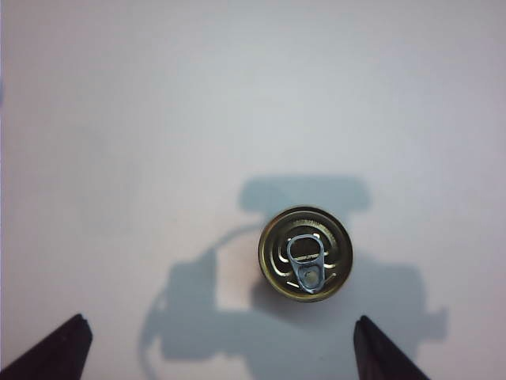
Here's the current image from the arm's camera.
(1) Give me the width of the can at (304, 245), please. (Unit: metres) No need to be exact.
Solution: I'd say 0.05 metres.
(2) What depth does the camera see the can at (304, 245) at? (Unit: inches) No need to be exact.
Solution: 8 inches or so.
